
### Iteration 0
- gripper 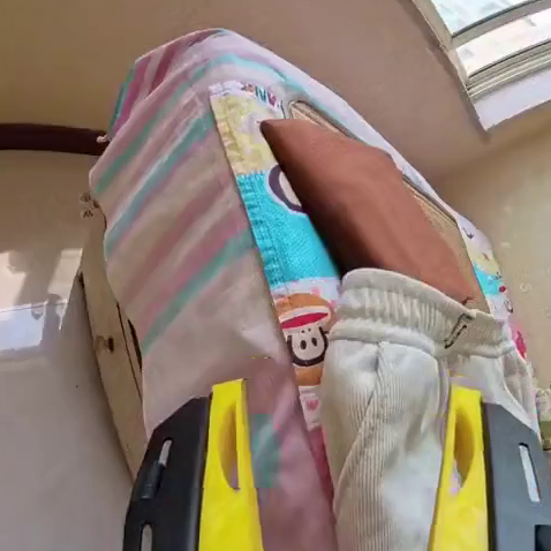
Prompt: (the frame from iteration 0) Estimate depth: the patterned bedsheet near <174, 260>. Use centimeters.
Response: 36 cm


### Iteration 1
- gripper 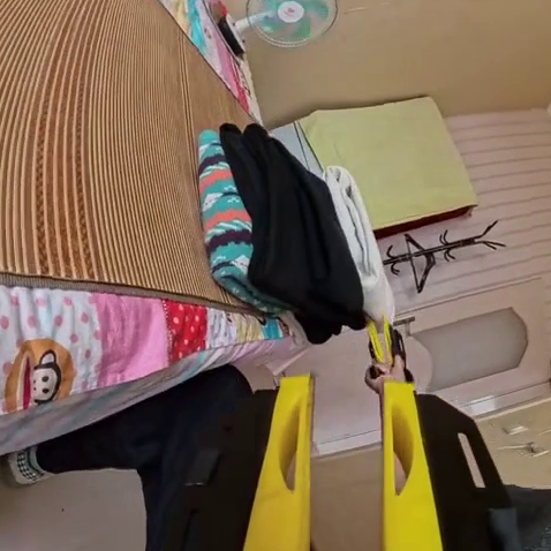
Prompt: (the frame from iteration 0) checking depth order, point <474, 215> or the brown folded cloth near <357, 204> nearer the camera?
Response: the brown folded cloth near <357, 204>

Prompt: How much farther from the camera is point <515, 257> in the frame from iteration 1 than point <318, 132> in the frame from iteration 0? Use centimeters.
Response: 161 cm

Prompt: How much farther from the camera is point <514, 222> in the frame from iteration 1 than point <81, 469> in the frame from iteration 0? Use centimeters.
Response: 146 cm

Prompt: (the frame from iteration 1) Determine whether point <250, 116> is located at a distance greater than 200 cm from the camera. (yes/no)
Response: no

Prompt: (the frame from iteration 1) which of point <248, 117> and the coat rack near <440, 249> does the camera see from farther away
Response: the coat rack near <440, 249>

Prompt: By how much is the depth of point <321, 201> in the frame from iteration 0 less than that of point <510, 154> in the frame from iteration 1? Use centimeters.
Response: 179 cm

